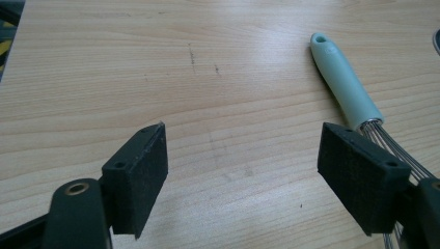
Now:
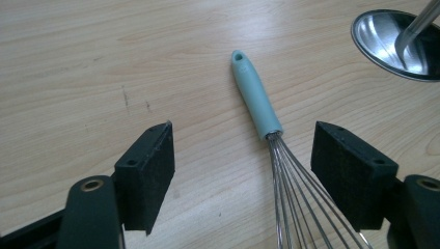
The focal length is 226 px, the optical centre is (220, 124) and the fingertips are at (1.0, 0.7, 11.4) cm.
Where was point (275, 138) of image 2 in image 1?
[374, 127]
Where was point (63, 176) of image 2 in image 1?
[115, 124]
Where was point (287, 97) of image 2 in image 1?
[370, 92]
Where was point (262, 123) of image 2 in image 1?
[356, 110]
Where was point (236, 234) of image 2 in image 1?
[321, 234]
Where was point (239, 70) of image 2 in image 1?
[324, 51]
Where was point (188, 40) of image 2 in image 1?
[260, 16]
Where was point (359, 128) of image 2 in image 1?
out of view
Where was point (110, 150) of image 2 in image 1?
[171, 107]
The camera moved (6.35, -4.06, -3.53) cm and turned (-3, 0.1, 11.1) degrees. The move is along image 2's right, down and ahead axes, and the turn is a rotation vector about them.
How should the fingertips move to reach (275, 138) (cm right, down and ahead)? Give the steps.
Same point in image 1: (374, 127)
Lens distortion: small
With the camera's turn undone = (374, 127) rotated by (3, -0.1, -11.1) degrees = (371, 85)
Disparity in x = 371 − 275 = 96 px
Pixels from centre = 371 − 220 = 151 px
Depth = (focal length × move right − pixels from centre × move ahead) / disparity = (226 × 6.35 − 151 × (-3.53)) / 96 = (1435.1 − (-533.03)) / 96 = 1968.13 / 96 = 20.5 cm
Right of the camera = (x − centre x) × depth / focal length = (275 − 220) × 20.5 / 226 = 5.0 cm
Down from the camera = (y − centre y) × depth / focal length = (138 − 124) × 20.5 / 226 = 1.3 cm
Offset = (right, down, depth) − fingertips = (5.0, 1.3, 20.5) − (1.0, 0.7, 11.4) = (4.0, 0.6, 9.1) cm
Between the fingers? no
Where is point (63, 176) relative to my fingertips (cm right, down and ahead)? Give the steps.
Same point in image 1: (115, 124)
Lens distortion: small
With the camera's turn undone = (115, 124) rotated by (3, -0.1, -11.1) degrees = (115, 132)
Disparity in x = 115 − 63 = 52 px
Pixels from centre = 115 − 220 = -105 px
Depth = (focal length × move right − pixels from centre × move ahead) / disparity = (226 × 6.35 − (-105) × (-3.53)) / 52 = (1435.1 − 370.65) / 52 = 1064.45 / 52 = 20.5 cm
Right of the camera = (x − centre x) × depth / focal length = (63 − 220) × 20.5 / 226 = -14.2 cm
Down from the camera = (y − centre y) × depth / focal length = (176 − 124) × 20.5 / 226 = 4.7 cm
Offset = (right, down, depth) − fingertips = (-14.2, 4.7, 20.5) − (1.0, 0.7, 11.4) = (-15.2, 4.0, 9.1) cm
Between the fingers? no
